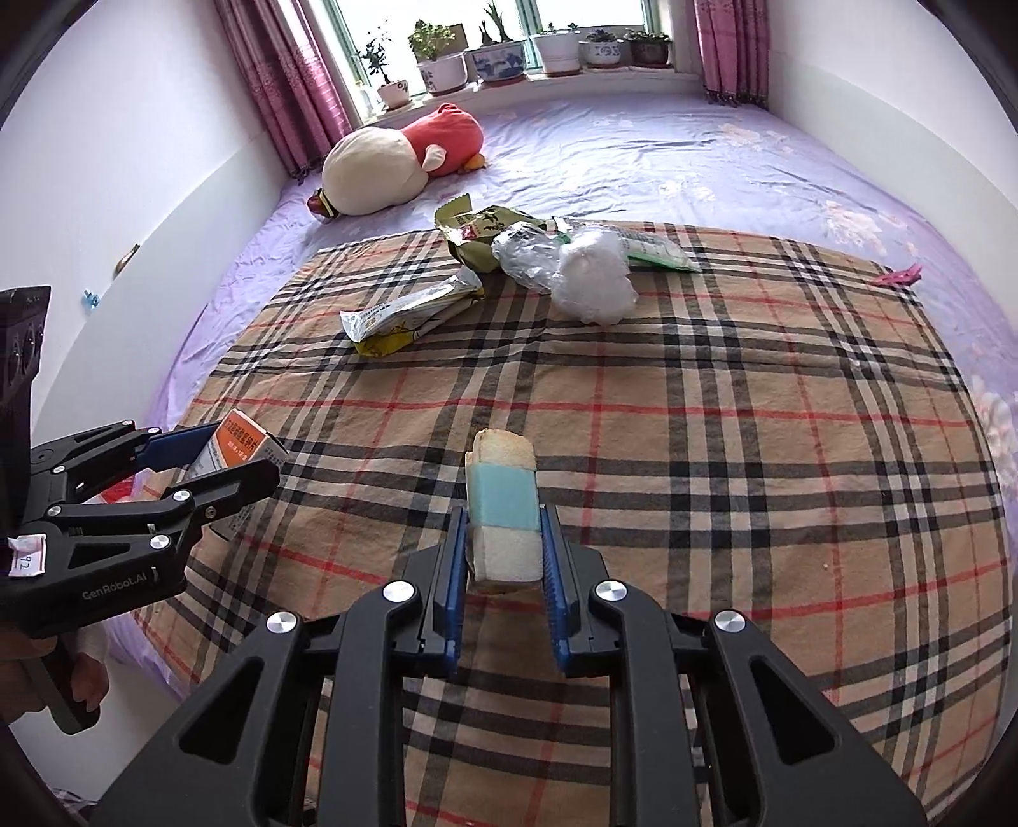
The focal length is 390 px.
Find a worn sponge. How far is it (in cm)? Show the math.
Pixel: (500, 463)
Endpoints: (468, 510), (538, 505)
Apparent size = sqrt((538 - 468)^2 + (510 - 505)^2) = 70 px
True size: about 2.0 cm
Distance from the camera = focal length * true size / apparent size = 390 * 2.0 / 70 = 11.1 cm
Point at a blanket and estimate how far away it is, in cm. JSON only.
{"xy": [772, 443], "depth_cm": 13.7}
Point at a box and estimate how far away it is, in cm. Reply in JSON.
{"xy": [238, 440], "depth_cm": 14.8}
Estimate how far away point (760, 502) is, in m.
0.125
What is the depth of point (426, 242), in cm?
30.5
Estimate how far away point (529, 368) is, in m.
0.188
